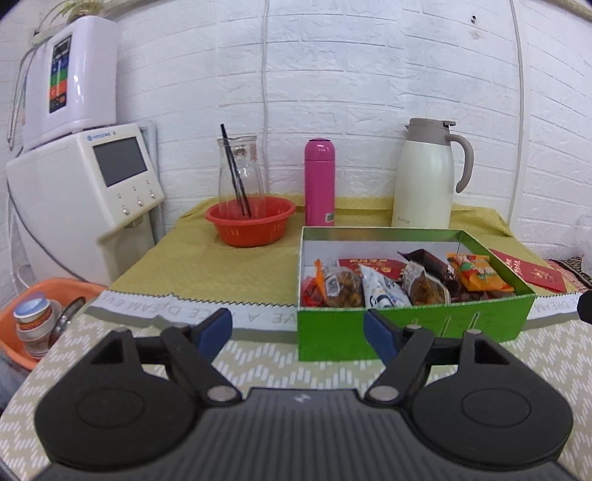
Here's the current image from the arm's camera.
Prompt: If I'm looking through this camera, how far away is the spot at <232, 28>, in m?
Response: 0.485

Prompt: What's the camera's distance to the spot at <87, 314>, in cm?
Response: 30.5

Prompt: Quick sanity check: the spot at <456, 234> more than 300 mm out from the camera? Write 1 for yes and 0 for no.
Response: 1

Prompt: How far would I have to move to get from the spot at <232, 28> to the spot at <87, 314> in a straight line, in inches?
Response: 25.9

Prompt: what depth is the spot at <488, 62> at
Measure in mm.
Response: 466

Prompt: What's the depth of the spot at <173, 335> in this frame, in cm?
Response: 8.7

